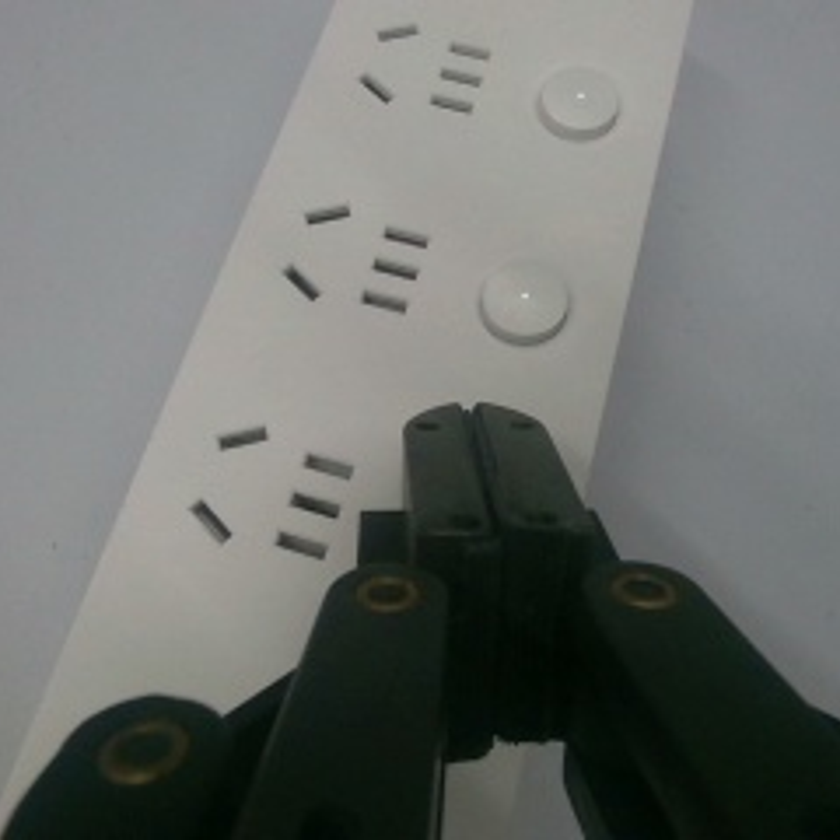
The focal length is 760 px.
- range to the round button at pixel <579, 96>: 4.7 inches.
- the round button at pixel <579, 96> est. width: 0.5 inches.
